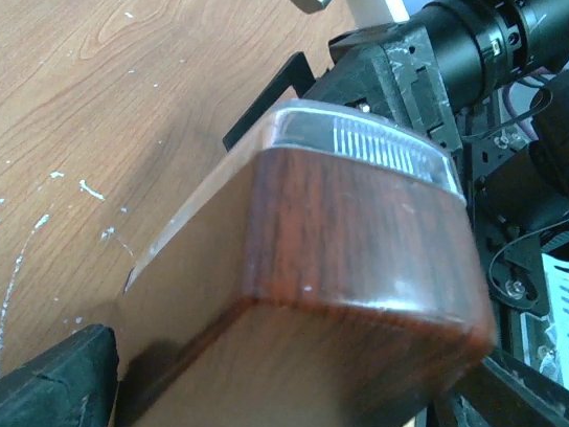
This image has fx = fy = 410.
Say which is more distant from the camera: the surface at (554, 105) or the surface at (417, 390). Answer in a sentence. The surface at (554, 105) is the more distant one.
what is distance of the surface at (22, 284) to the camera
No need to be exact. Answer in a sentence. The camera is 22 centimeters from the surface at (22, 284).
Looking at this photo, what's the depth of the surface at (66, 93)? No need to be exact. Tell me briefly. Approximately 29 centimeters.
